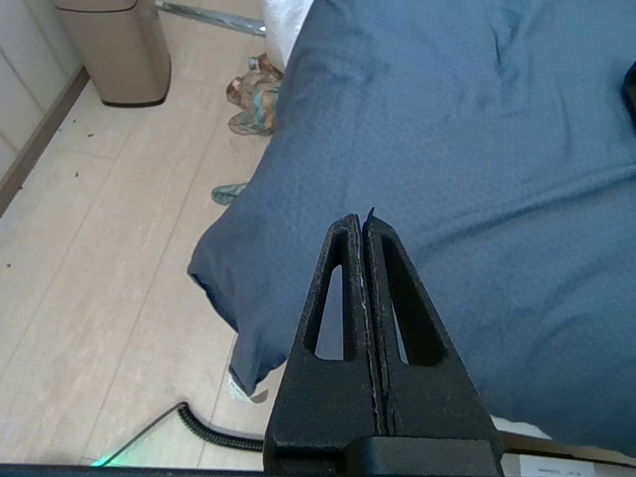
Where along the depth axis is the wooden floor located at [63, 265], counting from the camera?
about 1.001 m

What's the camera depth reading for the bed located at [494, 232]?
about 0.345 m

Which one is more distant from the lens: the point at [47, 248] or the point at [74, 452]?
the point at [47, 248]

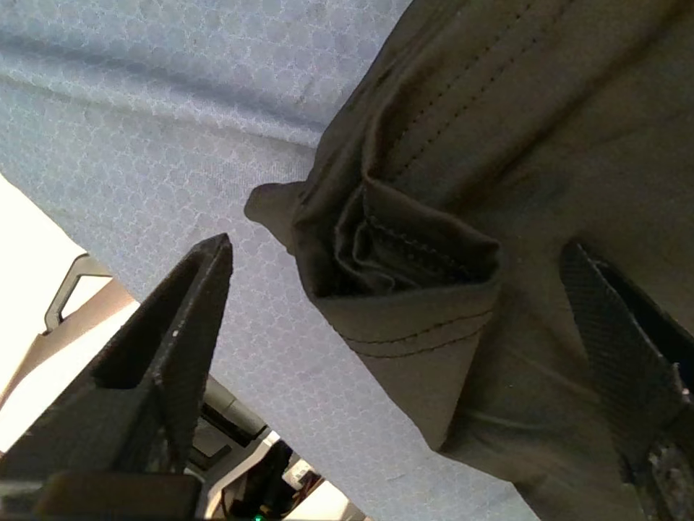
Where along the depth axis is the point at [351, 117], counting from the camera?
about 0.134 m

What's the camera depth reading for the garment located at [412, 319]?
about 0.103 m

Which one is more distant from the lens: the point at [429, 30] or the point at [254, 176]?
the point at [254, 176]

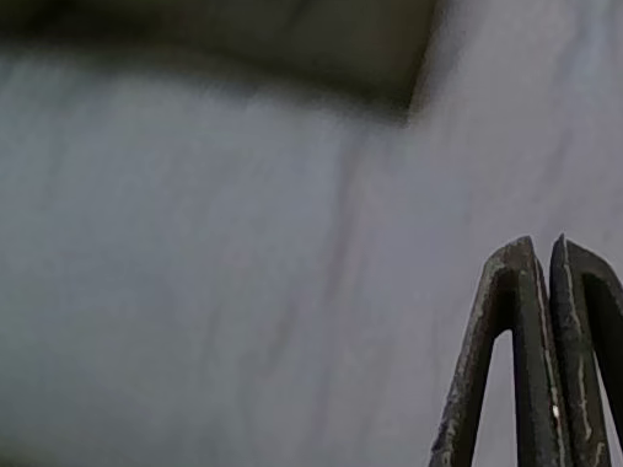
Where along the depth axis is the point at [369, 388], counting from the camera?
about 0.283 m

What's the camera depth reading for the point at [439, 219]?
about 0.293 m

